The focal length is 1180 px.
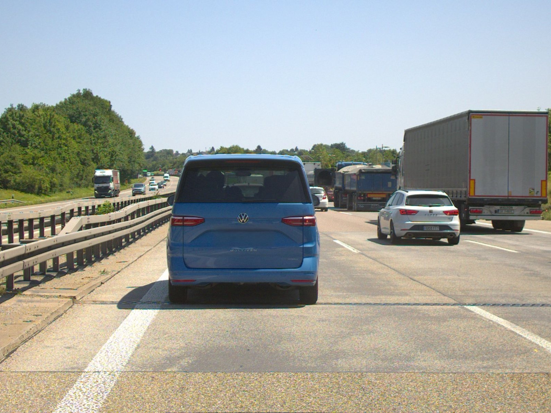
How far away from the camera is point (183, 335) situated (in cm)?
1140

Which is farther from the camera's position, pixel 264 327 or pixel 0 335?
pixel 264 327

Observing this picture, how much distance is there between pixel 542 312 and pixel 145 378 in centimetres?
648

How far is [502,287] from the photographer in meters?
17.2

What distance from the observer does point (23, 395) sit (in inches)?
324

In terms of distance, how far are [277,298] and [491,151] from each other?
2357cm

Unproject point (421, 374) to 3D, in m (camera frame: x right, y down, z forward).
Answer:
(1.16, 1.33, 9.39)

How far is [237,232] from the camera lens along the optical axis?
13837 millimetres

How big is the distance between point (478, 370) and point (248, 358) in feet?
6.34

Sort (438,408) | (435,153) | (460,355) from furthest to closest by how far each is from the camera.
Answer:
(435,153)
(460,355)
(438,408)

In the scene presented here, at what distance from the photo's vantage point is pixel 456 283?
17954 mm

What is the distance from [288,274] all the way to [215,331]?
220 cm

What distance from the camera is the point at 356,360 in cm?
1000

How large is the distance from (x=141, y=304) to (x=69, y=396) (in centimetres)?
599

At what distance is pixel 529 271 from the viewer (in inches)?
794

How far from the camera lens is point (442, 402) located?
8.20 metres

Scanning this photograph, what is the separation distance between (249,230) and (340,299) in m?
2.04

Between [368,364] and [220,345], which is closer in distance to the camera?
[368,364]

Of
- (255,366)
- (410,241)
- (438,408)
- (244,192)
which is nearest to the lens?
(438,408)

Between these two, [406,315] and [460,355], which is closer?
[460,355]

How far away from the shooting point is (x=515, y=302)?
49.6 feet

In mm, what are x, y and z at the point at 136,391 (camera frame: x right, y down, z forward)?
(-1004, 1331, 8540)

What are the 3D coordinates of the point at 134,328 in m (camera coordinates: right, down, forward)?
(-1.43, 1.23, 11.94)
